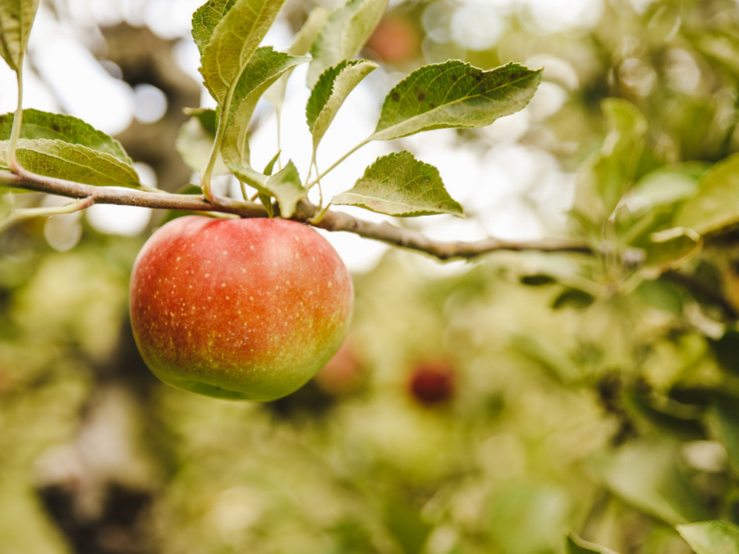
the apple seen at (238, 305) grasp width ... 7.4 centimeters
